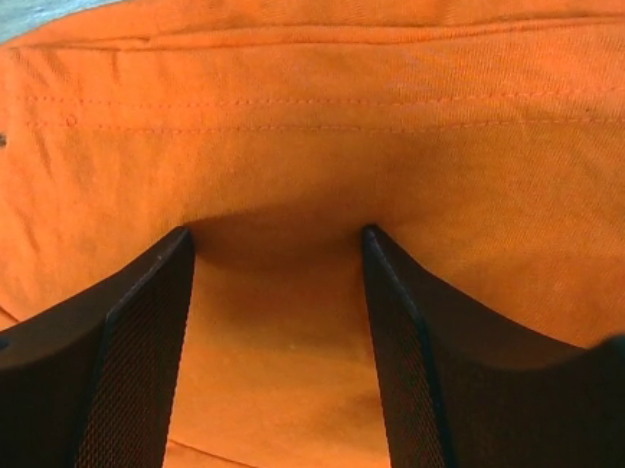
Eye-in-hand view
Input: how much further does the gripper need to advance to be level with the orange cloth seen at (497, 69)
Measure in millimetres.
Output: 17 mm.
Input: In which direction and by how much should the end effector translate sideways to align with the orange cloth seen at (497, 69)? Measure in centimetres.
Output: Right: 5.1 cm.
